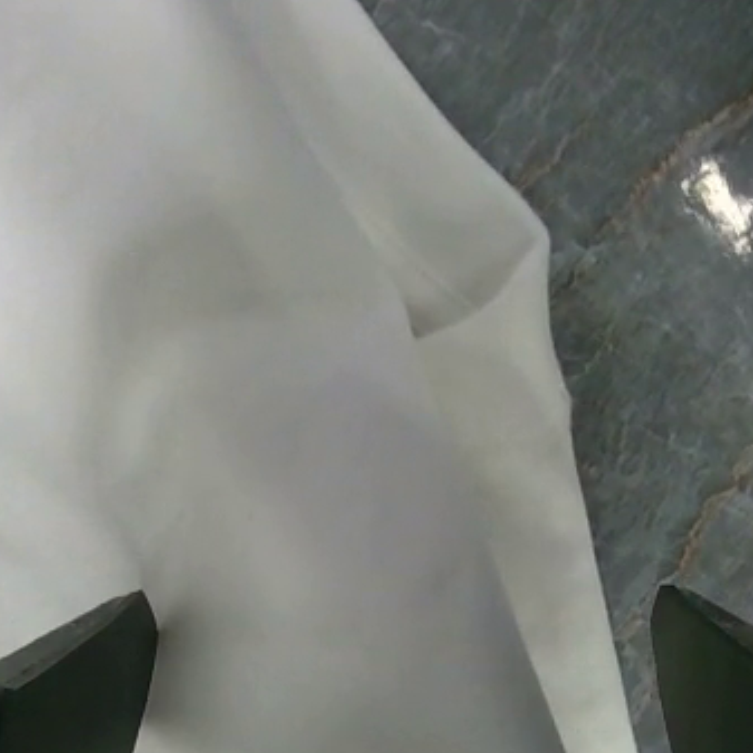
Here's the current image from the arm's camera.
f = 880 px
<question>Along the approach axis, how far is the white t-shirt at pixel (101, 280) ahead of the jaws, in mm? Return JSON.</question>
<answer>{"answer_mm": 47}</answer>
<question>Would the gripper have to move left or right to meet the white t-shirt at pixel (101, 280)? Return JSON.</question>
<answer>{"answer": "left"}</answer>
